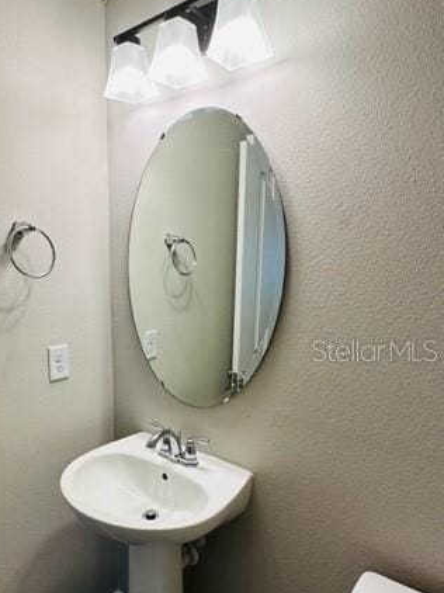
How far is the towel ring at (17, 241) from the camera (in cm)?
131.5
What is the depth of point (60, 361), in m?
1.50
